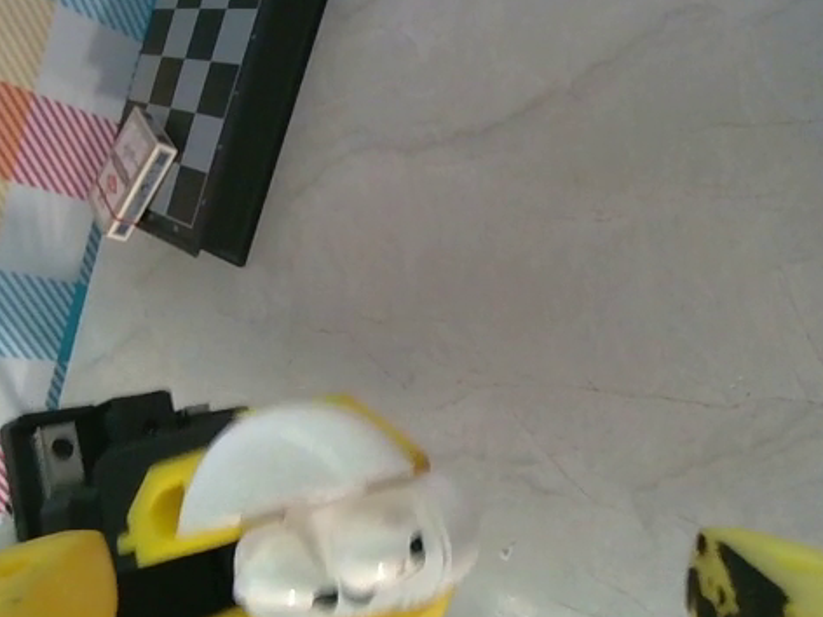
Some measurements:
(1) State whether the fingertips appear to the right or left of the case at (x=300, y=471) in the image.
Solution: right
(2) What 3D move in camera directions (left/right, up/down, forward/back) takes the case at (x=300, y=471) to the position of the earbuds at (x=344, y=558)? Report lengths in m.
Solution: right 0.007 m; down 0.016 m; forward 0.003 m
